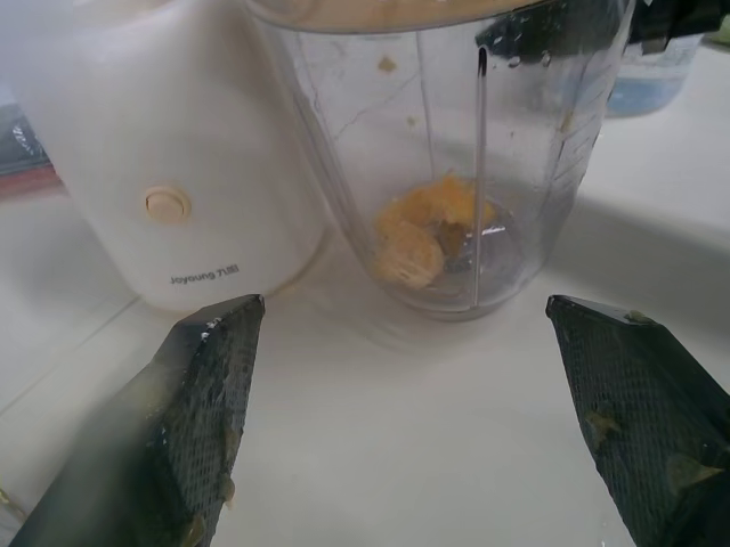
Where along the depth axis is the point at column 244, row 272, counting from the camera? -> 9.5 in
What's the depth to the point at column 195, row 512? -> 2.6 in
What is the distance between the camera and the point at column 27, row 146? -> 14.1 in
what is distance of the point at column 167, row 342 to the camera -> 2.8 in
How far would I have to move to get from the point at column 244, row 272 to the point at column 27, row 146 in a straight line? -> 10.2 in
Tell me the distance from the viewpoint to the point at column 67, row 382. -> 9.5 in
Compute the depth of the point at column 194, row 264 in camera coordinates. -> 9.1 in
